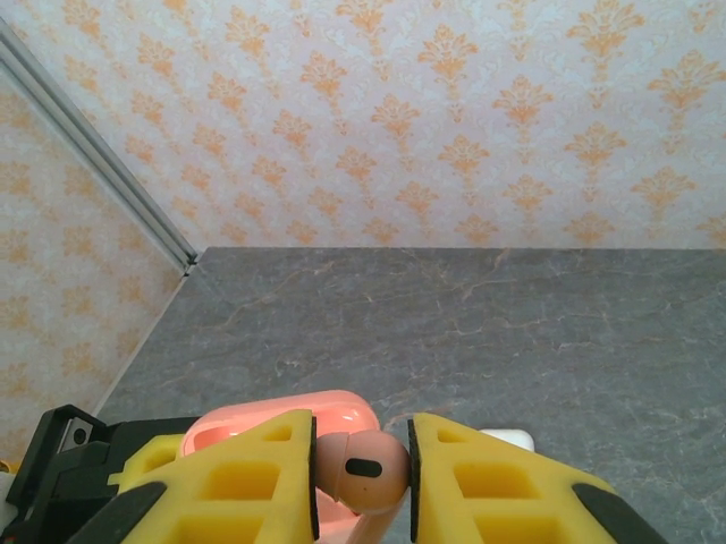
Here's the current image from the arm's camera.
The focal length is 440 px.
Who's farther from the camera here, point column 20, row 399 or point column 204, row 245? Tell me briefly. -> Point column 204, row 245, I'd say.
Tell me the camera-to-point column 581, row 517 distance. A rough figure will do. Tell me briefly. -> Its depth is about 6 centimeters.
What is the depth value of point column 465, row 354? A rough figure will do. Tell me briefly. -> Looks like 54 centimeters.
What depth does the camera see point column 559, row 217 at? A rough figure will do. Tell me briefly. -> Its depth is about 56 centimeters.
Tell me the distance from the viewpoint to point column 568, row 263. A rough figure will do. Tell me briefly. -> Maybe 58 centimeters.
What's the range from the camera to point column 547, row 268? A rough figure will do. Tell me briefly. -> The depth is 58 centimeters.
